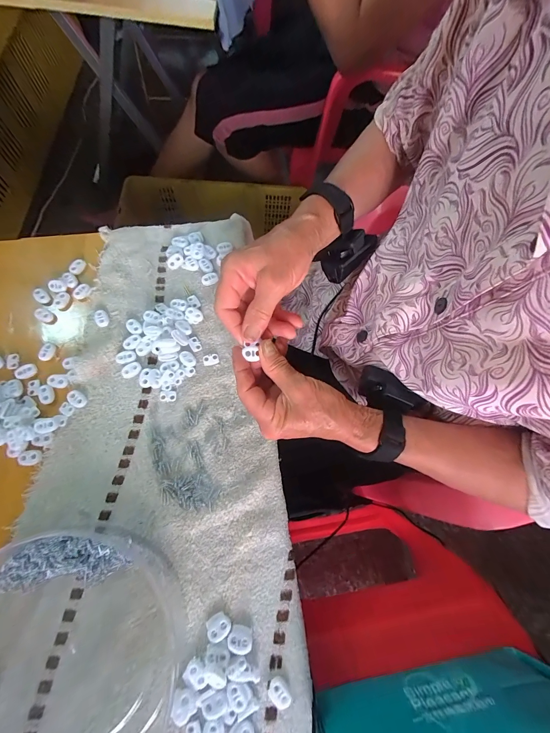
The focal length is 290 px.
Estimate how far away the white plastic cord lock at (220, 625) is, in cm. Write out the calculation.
Opposite edges: (218, 612), (218, 643)
True size ≈ 2.9 cm
Size in pixels = 643 - 612 = 31 px
Distance from the camera = focal length · true size / size in pixels = 290 · 2.9 / 31 = 27.1 cm
